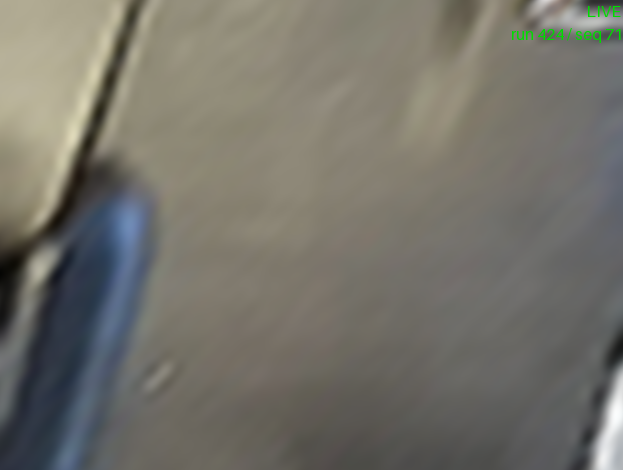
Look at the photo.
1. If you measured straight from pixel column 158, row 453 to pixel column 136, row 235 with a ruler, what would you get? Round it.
I get 3 inches.
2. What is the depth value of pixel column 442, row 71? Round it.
Depth: 16 inches.
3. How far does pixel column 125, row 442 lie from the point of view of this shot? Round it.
It's about 15 inches away.
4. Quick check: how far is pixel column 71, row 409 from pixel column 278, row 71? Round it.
Roughly 6 inches.
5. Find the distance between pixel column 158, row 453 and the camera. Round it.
Pixel column 158, row 453 sits about 15 inches away.
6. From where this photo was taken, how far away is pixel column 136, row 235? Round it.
16 inches from the camera.
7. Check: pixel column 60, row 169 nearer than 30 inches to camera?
yes
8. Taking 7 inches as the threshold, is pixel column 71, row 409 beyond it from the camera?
yes
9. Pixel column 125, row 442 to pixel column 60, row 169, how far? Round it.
The distance is about 5 inches.
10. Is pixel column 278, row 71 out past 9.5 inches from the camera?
yes
